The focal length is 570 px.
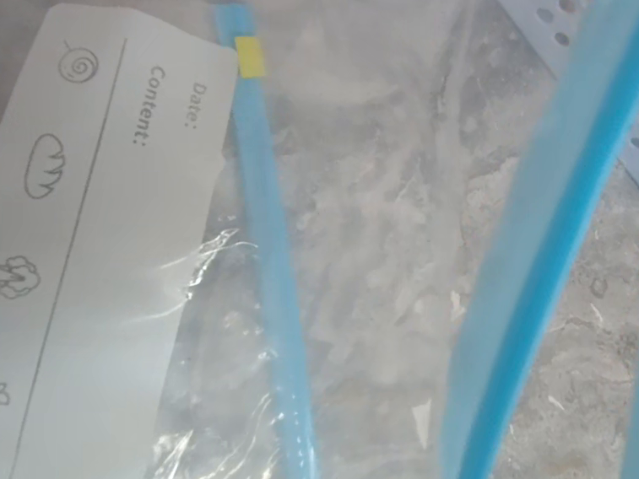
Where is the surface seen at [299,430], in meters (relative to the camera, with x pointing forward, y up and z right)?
(0.223, -0.066, -0.005)

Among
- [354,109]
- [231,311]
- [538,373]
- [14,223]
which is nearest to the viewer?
[14,223]

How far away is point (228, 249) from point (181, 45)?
68mm

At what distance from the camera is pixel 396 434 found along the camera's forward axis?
0.786 feet

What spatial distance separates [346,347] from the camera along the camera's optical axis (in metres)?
0.231

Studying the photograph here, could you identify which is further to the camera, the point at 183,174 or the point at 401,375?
the point at 401,375

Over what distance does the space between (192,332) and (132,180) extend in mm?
51

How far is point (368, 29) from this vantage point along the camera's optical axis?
0.238 metres

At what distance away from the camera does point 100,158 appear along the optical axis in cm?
19.9

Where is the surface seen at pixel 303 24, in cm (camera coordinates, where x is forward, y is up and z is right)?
(22.7, 8.0, -0.5)

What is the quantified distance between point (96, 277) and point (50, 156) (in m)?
0.037

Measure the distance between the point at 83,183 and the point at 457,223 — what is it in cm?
14.6

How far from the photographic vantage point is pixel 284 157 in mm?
223

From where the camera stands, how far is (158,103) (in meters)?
0.206

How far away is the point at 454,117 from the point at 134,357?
0.516 feet

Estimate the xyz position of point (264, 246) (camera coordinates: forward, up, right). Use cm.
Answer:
(21.9, -0.2, -1.8)

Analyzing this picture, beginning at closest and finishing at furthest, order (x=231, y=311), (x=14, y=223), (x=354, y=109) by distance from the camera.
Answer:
1. (x=14, y=223)
2. (x=231, y=311)
3. (x=354, y=109)

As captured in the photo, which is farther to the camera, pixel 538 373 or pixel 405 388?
pixel 538 373

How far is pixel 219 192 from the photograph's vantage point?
0.214m

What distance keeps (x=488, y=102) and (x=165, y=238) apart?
0.156 meters

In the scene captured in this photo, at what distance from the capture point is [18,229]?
0.191 metres

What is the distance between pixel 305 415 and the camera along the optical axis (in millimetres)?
224

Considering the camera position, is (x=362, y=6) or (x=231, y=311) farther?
(x=362, y=6)
